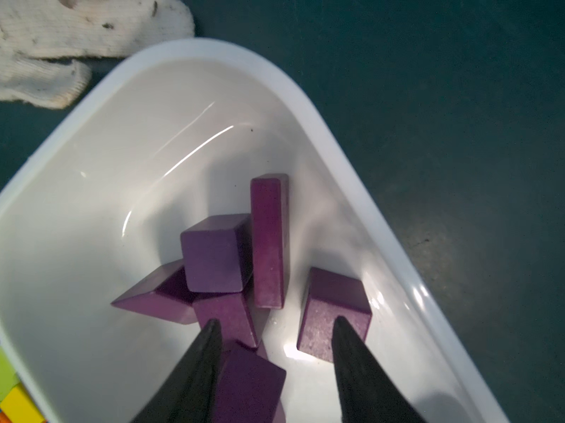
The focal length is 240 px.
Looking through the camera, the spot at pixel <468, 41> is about 108 millimeters away.
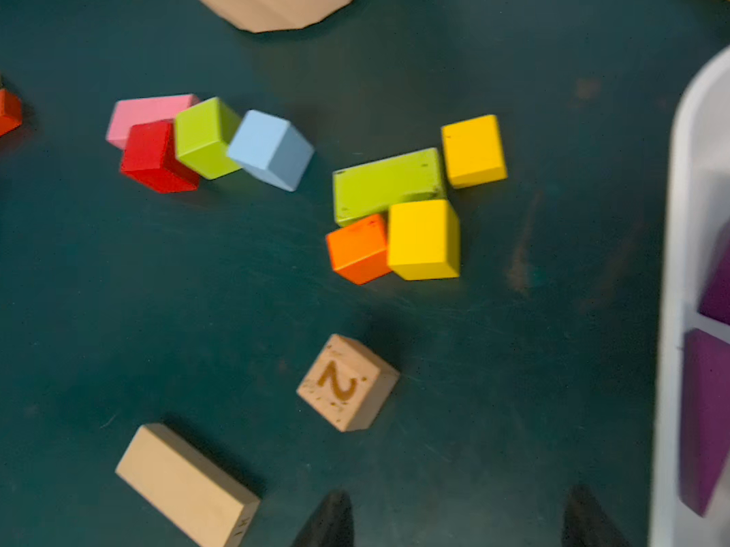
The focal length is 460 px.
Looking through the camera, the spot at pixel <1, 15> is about 458 millimeters away.
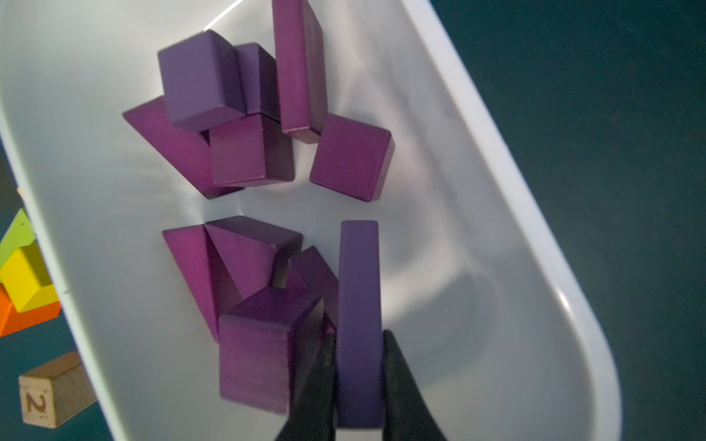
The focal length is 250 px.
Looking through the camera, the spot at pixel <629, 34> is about 106 millimeters away.
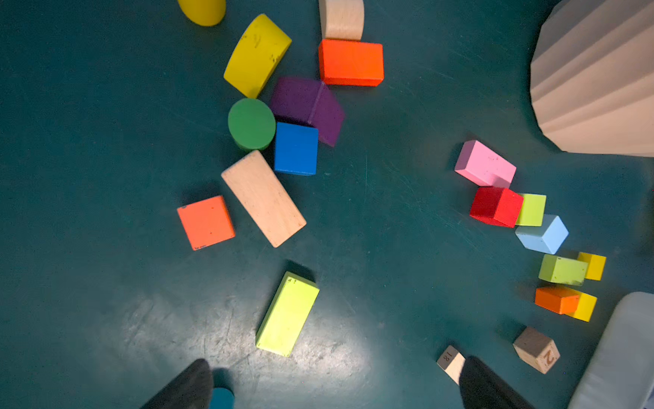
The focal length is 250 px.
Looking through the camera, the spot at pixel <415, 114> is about 234 millimeters away.
